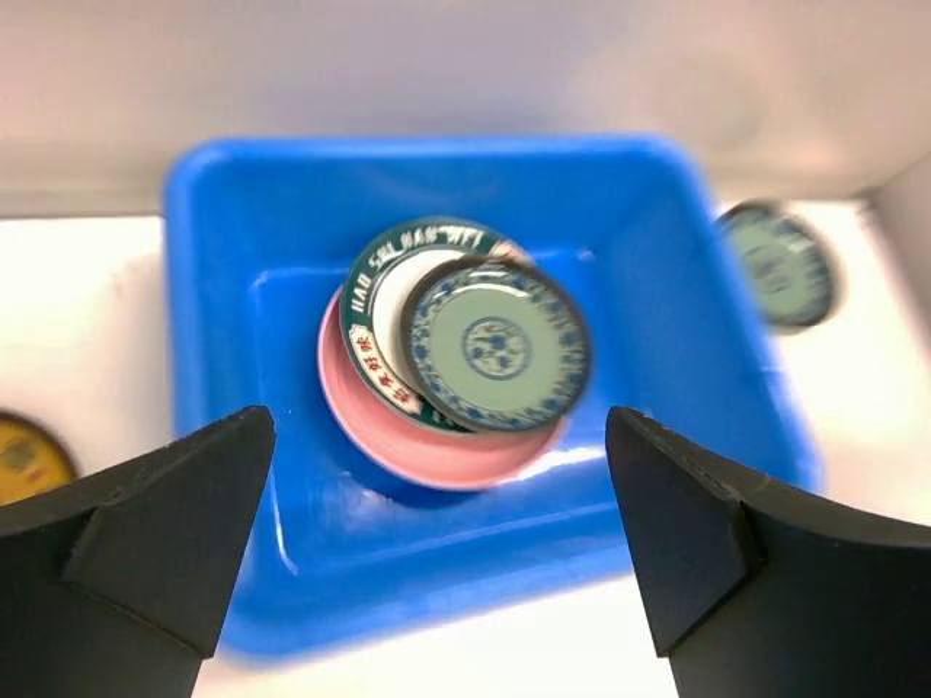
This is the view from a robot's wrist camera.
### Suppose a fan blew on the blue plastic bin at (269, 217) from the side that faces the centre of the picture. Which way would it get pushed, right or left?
Left.

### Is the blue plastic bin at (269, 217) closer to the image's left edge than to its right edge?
Yes.

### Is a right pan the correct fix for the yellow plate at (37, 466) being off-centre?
No.

